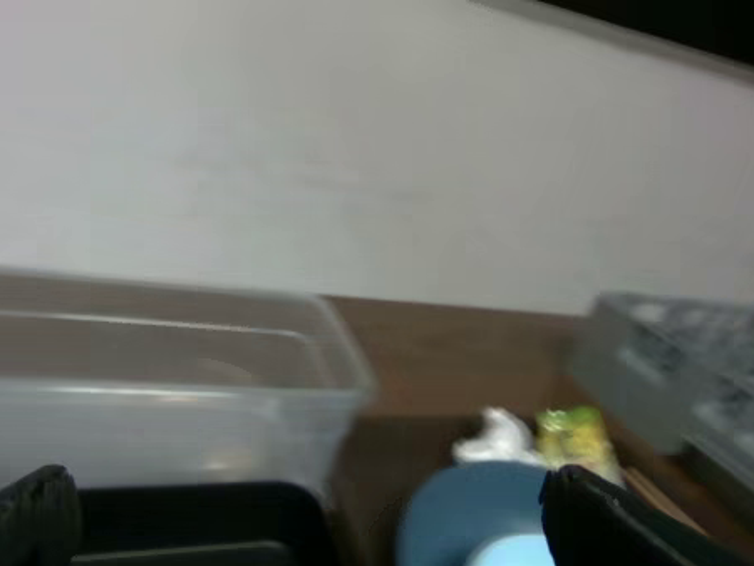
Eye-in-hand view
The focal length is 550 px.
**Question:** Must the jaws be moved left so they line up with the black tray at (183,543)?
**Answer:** yes

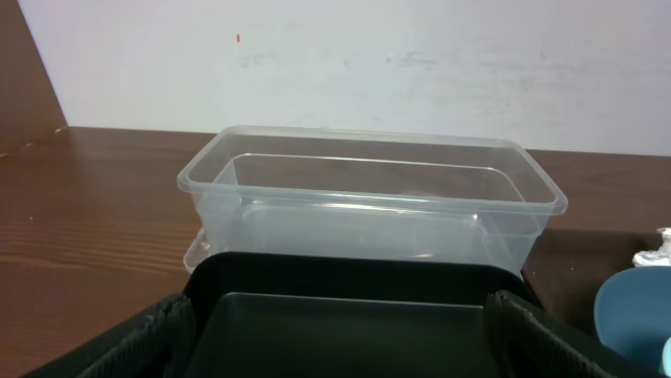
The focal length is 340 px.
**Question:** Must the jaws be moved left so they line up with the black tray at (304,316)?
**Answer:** yes

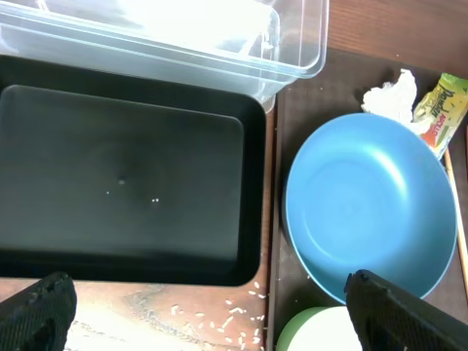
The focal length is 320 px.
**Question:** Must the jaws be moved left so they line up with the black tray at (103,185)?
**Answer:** yes

